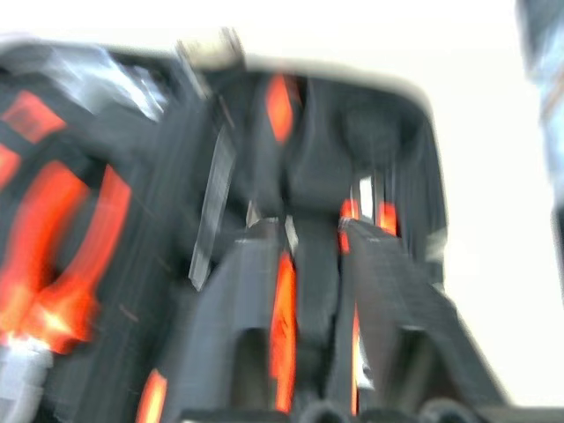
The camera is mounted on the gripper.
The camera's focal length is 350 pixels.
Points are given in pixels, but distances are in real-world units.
Q: Estimate the distance that separates the point at (137, 165) and the point at (396, 167). Answer in a sentence.
A: I get 14.5 cm.
Q: Give me the range from the camera to the point at (274, 218). Tell me briefly.
A: 18.2 cm or so.
Q: Say which is nearer to the lens: the point at (267, 329) or the point at (124, 95). Answer in a sentence.
A: The point at (267, 329) is in front.
Q: What's the 3D distance the point at (267, 329) to the point at (124, 95)? Tell me briefly.
A: Roughly 19.3 cm.
Q: what's the real distance the point at (274, 218) to the point at (540, 389)
Tell me briefly.
A: roughly 16.8 cm
Q: Need depth of the point at (303, 237) from the camera. Answer in a sentence.
A: I'd estimate 19.2 cm.
